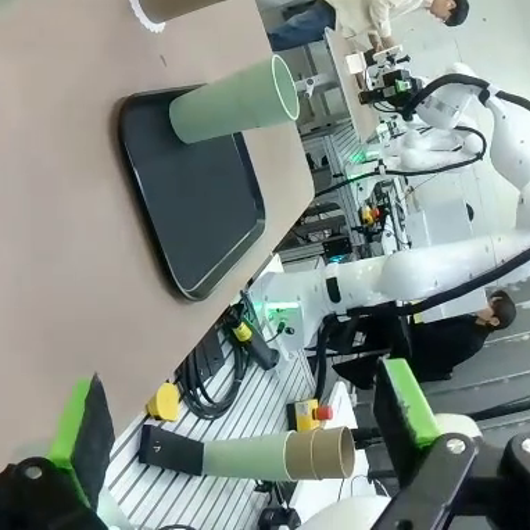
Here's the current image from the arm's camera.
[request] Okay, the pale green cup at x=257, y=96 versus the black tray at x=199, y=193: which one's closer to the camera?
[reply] the pale green cup
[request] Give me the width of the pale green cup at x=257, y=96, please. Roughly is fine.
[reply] 3 inches
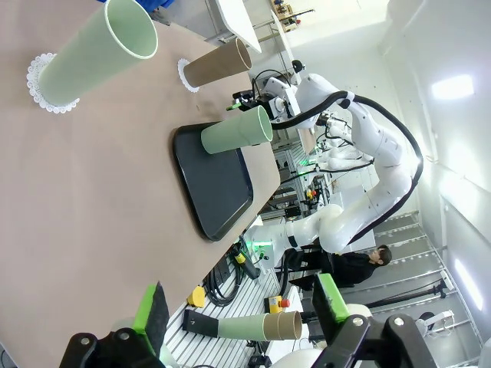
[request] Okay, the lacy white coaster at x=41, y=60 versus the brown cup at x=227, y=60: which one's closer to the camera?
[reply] the lacy white coaster
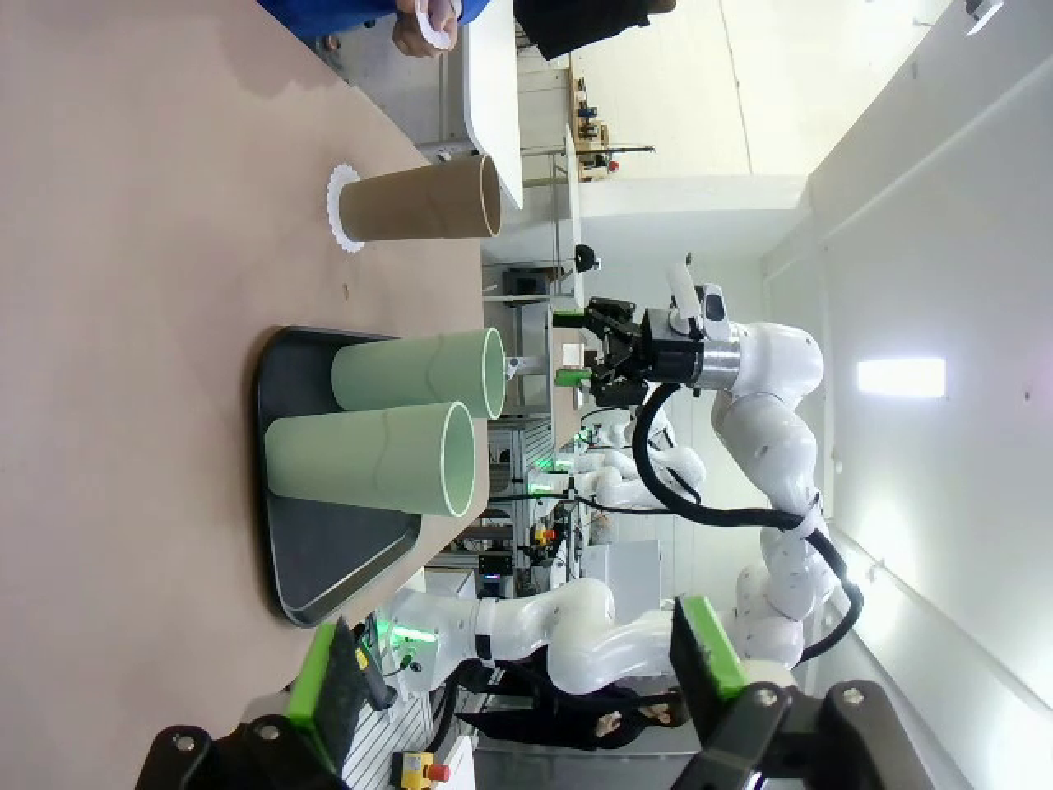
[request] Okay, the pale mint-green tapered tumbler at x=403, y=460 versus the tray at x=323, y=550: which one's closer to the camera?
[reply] the pale mint-green tapered tumbler
